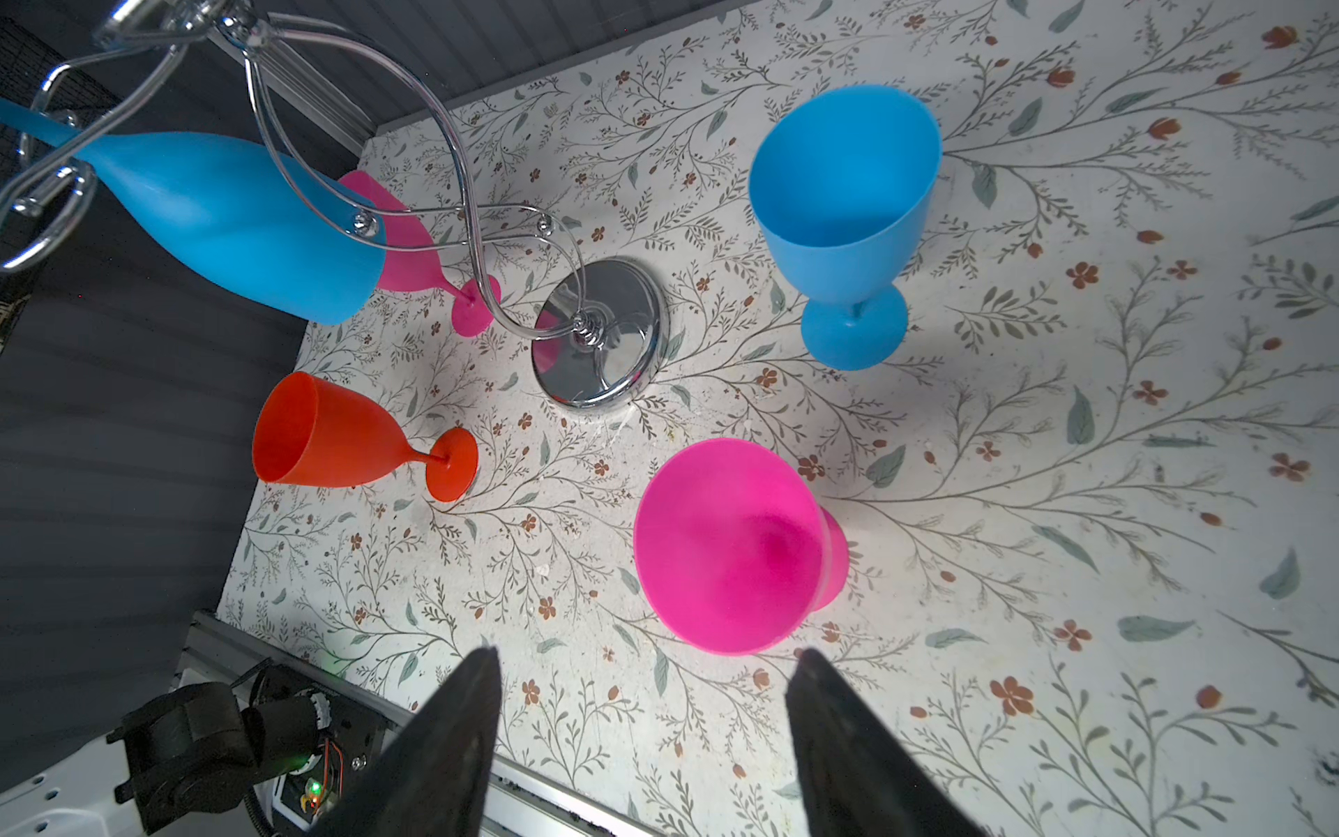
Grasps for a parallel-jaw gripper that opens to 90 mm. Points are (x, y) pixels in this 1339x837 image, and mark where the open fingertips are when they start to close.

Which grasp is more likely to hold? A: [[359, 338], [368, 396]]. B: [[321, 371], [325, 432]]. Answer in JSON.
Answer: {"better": "B", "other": "slips"}

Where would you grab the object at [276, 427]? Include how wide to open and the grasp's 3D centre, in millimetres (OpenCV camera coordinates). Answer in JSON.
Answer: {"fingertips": [[376, 491], [433, 417]], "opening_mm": 90, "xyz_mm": [-236, 39, 454]}

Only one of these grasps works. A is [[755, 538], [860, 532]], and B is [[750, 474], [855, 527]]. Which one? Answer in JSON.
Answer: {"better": "A", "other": "finger_hits_object"}

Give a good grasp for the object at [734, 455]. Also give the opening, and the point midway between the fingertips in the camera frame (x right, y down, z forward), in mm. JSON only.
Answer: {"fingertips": [[726, 673], [857, 515]], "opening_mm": 88, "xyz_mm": [63, 76, 207]}

